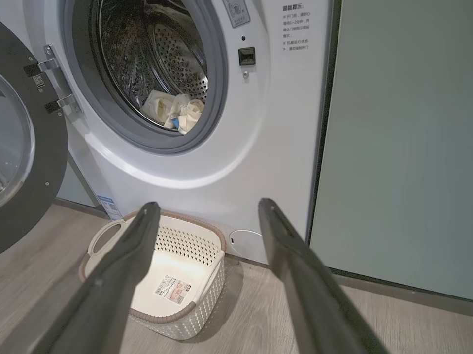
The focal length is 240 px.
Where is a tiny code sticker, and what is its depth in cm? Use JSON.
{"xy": [172, 289], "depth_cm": 58.1}
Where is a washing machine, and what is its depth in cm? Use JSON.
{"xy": [36, 75], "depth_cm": 44.4}
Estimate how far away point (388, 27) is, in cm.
23.0
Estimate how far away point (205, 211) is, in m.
0.537
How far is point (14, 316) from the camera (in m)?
0.613
